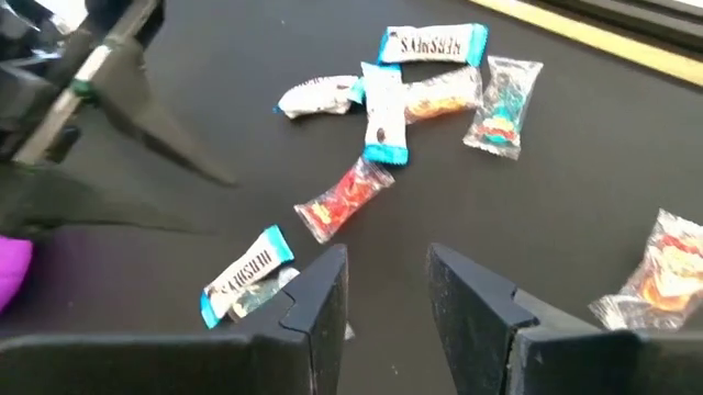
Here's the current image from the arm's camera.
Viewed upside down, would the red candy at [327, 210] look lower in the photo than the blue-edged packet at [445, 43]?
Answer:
No.
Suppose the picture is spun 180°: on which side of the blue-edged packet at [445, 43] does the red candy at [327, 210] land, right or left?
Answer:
Right.
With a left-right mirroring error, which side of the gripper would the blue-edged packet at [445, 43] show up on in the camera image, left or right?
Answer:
Left.
